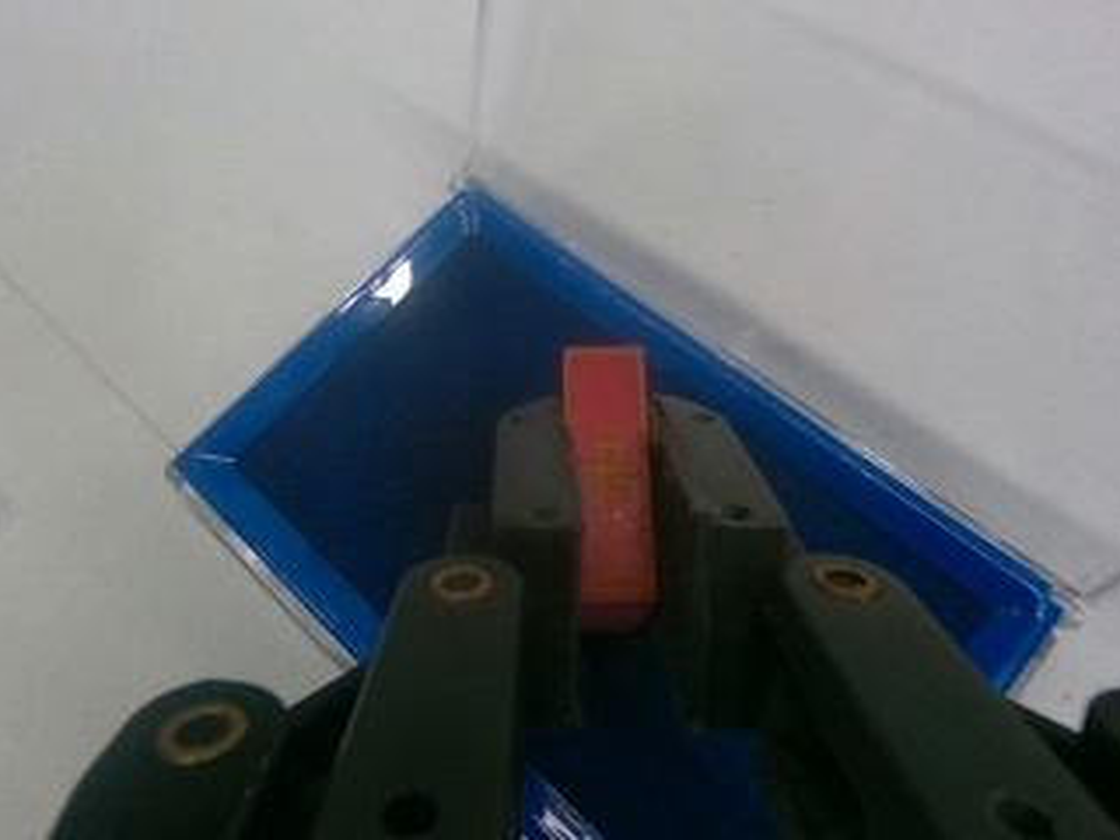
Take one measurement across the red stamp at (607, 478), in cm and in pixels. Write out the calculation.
True size: about 3.8 cm
Edge pixels: (603, 346), (613, 626)
Size in pixels = sqrt((613 - 603)^2 + (626 - 346)^2) = 280 px
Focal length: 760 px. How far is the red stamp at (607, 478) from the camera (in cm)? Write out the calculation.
Distance = focal length * true size / size in pixels = 760 * 3.8 / 280 = 10.3 cm
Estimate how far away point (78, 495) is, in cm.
16.1
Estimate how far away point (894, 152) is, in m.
0.172
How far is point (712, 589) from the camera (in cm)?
7.5
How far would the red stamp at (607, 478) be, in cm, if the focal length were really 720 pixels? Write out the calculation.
Distance = focal length * true size / size in pixels = 720 * 3.8 / 280 = 9.8 cm
